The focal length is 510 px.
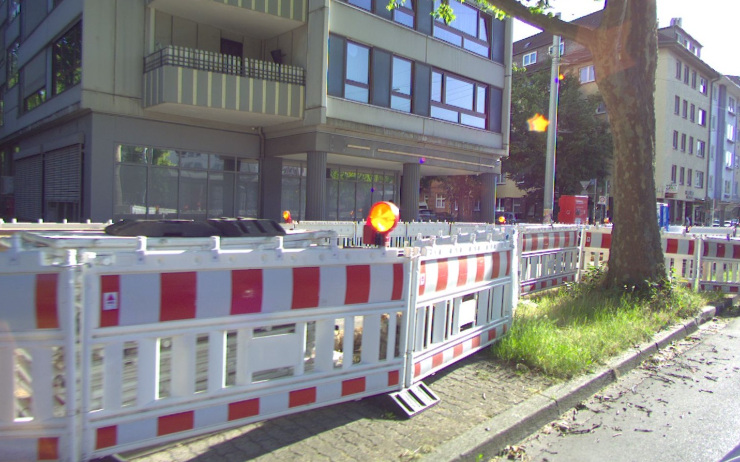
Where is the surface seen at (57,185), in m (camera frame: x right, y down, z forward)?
(-9.62, -1.35, 14.85)

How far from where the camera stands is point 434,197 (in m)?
63.8

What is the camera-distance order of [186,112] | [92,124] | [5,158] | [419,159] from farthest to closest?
[5,158], [419,159], [186,112], [92,124]

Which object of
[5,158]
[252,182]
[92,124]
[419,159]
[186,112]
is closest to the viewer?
[92,124]

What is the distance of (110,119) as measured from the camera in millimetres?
13084

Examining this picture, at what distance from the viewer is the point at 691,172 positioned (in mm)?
46384

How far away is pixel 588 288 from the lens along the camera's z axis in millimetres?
8213

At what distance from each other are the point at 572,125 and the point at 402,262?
40.2 metres

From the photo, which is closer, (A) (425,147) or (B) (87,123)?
(B) (87,123)

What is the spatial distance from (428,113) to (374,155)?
9.52ft

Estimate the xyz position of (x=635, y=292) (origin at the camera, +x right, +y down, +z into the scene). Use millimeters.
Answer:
(3691, 817, 7680)

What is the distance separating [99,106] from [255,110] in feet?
13.5

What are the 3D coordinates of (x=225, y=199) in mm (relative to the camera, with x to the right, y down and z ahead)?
(-4565, -962, 15818)

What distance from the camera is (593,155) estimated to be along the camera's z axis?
41.1 m

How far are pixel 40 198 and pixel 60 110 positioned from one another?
4013 mm

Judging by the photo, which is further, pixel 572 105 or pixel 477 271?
pixel 572 105

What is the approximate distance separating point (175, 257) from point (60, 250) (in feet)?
2.38

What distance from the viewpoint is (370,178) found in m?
20.6

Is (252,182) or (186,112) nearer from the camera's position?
(186,112)

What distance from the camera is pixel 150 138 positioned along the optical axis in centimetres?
1394

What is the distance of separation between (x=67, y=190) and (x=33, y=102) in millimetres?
6128

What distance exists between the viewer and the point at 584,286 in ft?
27.3

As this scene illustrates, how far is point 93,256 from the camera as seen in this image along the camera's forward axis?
2.88 metres
